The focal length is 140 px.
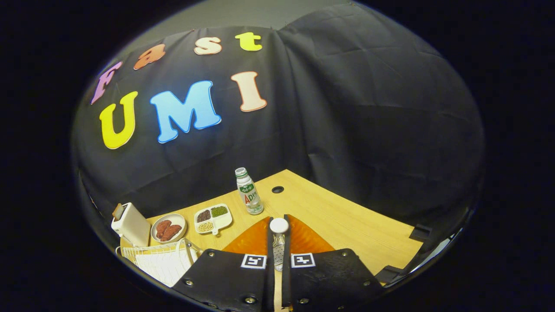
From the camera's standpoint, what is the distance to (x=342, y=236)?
294 mm

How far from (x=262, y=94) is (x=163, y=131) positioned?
2.085ft

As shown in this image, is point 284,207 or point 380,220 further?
point 284,207

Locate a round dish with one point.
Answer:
(168, 228)

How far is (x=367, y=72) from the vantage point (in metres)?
0.49

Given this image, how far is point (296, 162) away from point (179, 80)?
1.01 m

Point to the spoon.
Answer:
[278,245]

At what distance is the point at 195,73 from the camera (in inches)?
21.15

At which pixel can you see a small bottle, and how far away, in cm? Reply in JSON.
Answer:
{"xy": [249, 192], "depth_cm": 41.1}

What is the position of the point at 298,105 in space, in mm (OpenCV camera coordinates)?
(119, -459, 927)

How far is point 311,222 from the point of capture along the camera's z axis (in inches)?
14.70

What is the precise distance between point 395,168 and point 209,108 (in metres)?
1.03

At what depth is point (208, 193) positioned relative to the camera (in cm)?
69.2

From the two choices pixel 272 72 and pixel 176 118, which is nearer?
pixel 176 118

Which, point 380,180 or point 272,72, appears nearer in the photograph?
point 380,180

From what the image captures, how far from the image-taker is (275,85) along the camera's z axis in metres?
0.84

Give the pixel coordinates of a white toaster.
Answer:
(130,224)

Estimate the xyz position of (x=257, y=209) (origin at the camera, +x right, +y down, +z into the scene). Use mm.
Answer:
(-79, 181, 439)

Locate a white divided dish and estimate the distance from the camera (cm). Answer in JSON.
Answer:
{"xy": [213, 219], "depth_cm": 42.6}

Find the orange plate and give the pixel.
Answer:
(253, 242)

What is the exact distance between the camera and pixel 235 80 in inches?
27.19

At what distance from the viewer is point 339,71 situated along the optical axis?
0.61m

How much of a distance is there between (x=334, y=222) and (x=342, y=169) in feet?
1.78
